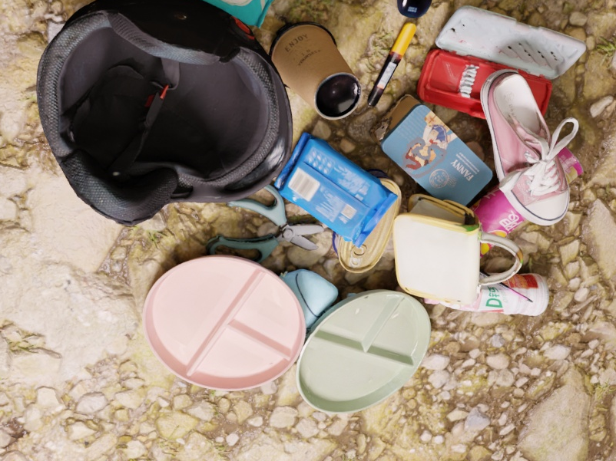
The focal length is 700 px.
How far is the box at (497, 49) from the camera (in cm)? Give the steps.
Endpoints: (428, 52), (551, 90)
Actual size ~ 17.7 cm
Size in the image = sqrt((551 - 428)**2 + (90 - 52)**2) = 129 px
Depth = focal length * actual size / size in the image = 700 * 17.7 / 129 = 96.0 cm
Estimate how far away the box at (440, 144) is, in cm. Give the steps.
Endpoints: (387, 112), (475, 196)
Actual size ~ 17.2 cm
Size in the image = sqrt((475 - 387)**2 + (196 - 112)**2) = 122 px
Depth = focal length * actual size / size in the image = 700 * 17.2 / 122 = 98.7 cm
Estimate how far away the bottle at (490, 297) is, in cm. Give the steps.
Endpoints: (439, 304), (545, 311)
Actual size ~ 16.6 cm
Size in the image = sqrt((545 - 439)**2 + (311 - 304)**2) = 106 px
Depth = focal length * actual size / size in the image = 700 * 16.6 / 106 = 109.6 cm
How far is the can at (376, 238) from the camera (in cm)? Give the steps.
Endpoints: (393, 180), (344, 270)
Actual size ~ 14.6 cm
Size in the image = sqrt((393 - 344)**2 + (270 - 180)**2) = 102 px
Depth = focal length * actual size / size in the image = 700 * 14.6 / 102 = 100.2 cm
